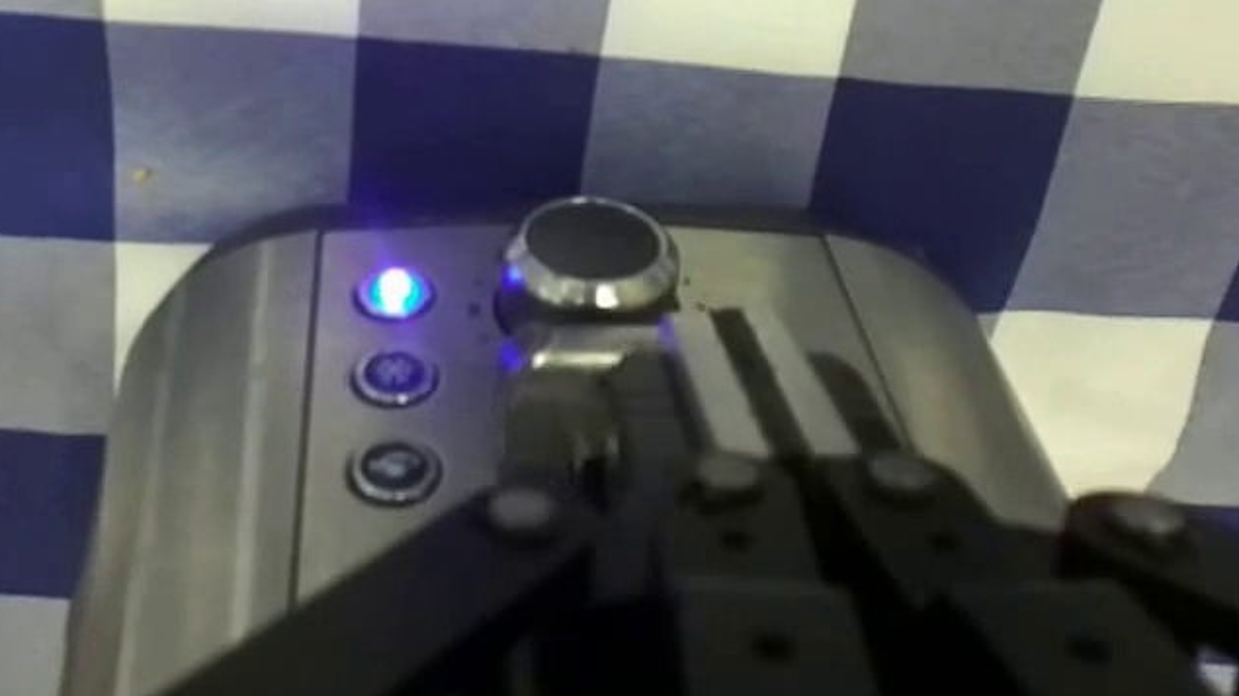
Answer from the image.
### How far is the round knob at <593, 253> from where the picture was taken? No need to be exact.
20 centimetres

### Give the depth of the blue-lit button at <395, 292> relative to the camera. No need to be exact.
21 centimetres

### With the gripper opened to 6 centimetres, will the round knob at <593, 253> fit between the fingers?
yes

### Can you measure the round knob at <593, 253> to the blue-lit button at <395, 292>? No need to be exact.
3 centimetres

